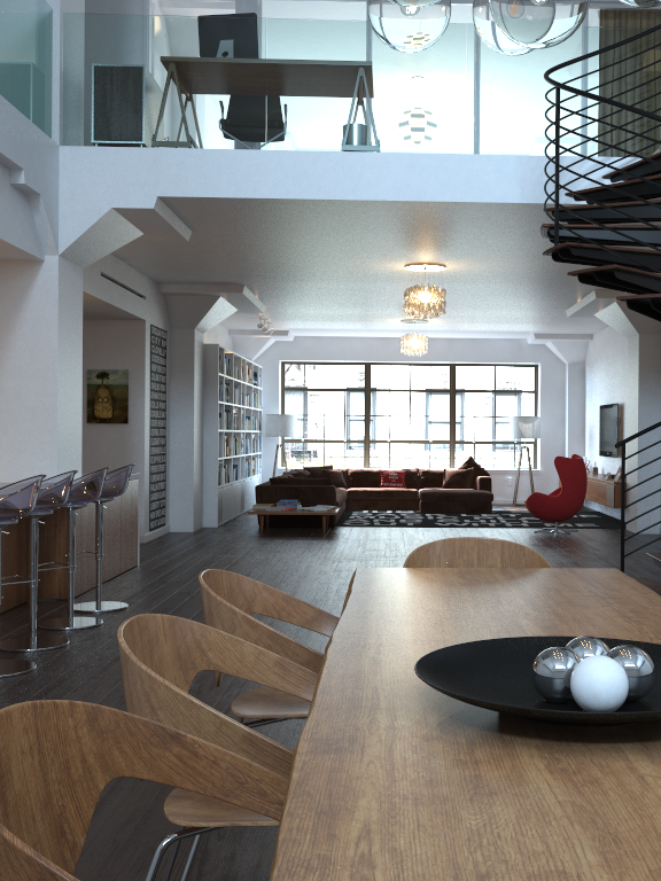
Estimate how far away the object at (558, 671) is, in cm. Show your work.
Opposite edges: (556, 646), (556, 703)
Physical span ≈ 10.3 cm
Span in pixels = 703 − 646 = 57 px
Focal length ≈ 1020 px
Depth = focal length × physical span / span in pixels = 1020 × 10.3 / 57 = 184.3 cm
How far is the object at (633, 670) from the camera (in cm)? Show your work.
Opposite edges: (620, 645), (642, 697)
Physical span ≈ 10.3 cm
Span in pixels = √((642 − 620)² + (697 − 645)²) = 56 px
Depth = focal length × physical span / span in pixels = 1020 × 10.3 / 56 = 187.6 cm
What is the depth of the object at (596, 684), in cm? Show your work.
Opposite edges: (570, 684), (628, 684)
Physical span ≈ 10.1 cm
Span in pixels = 628 − 570 = 58 px
Depth = focal length × physical span / span in pixels = 1020 × 10.1 / 58 = 177.6 cm
